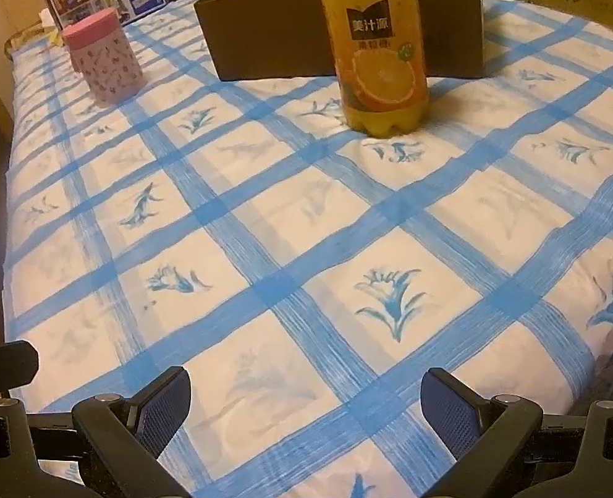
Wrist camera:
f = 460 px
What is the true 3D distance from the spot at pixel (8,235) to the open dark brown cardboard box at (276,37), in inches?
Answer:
roughly 15.4 inches
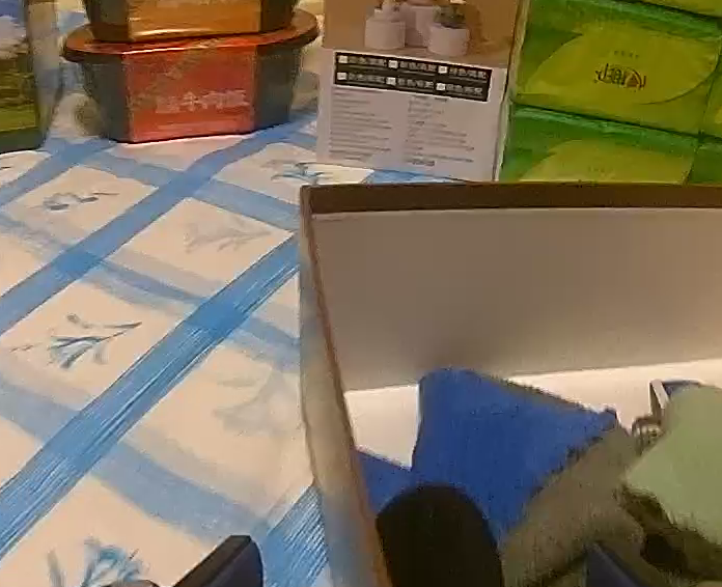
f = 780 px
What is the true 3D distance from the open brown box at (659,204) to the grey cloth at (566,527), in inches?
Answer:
roughly 6.7 inches
